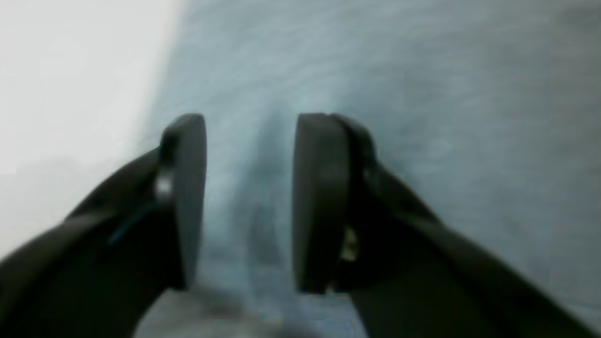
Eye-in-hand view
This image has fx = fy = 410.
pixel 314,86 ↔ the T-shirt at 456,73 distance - 7 centimetres
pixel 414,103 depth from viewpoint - 21 centimetres
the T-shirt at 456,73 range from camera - 21 centimetres
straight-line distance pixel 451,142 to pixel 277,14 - 11 centimetres
